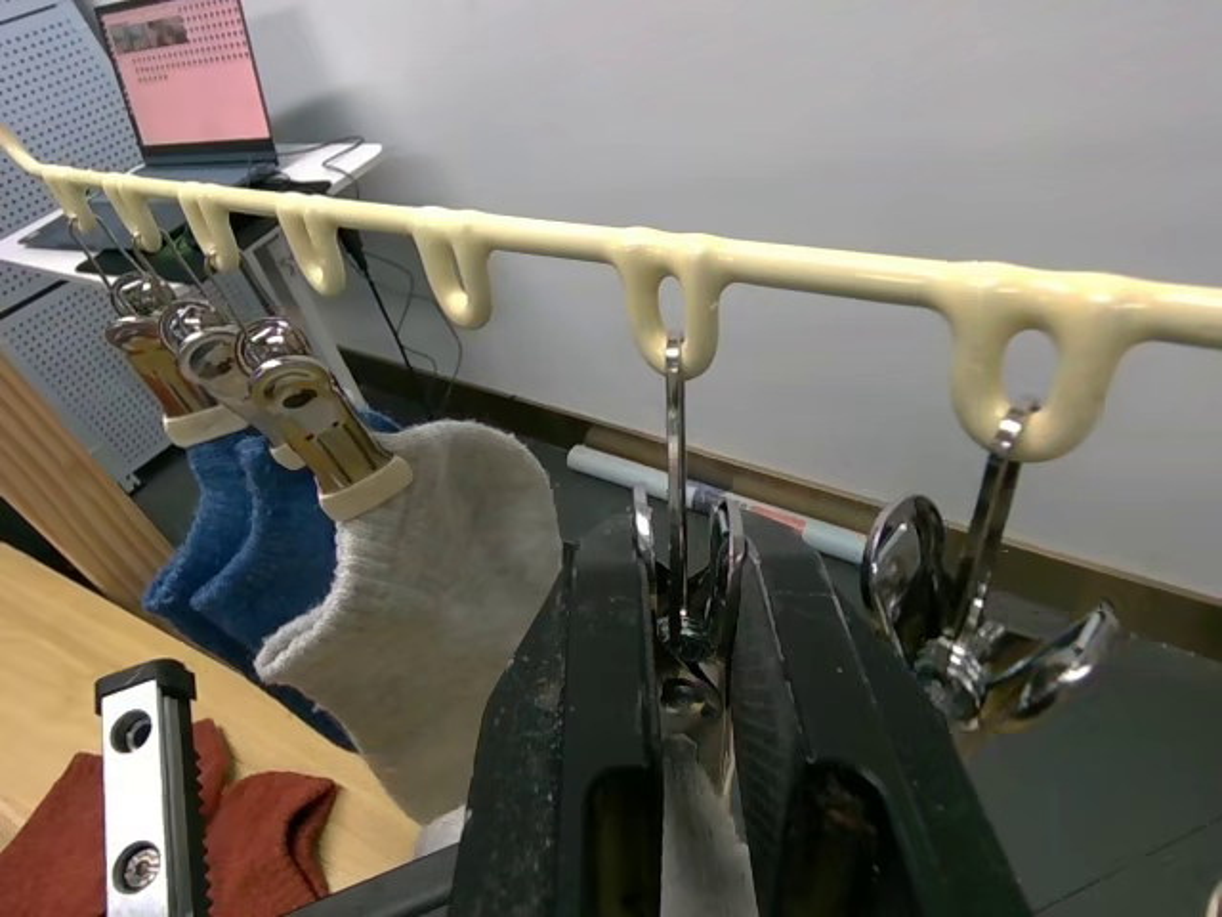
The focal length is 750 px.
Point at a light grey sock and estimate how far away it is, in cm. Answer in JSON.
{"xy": [447, 568], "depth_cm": 15.5}
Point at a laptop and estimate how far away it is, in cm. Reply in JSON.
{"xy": [180, 52], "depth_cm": 106.2}
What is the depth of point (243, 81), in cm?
102.6
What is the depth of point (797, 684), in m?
0.065
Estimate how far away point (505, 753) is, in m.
0.062
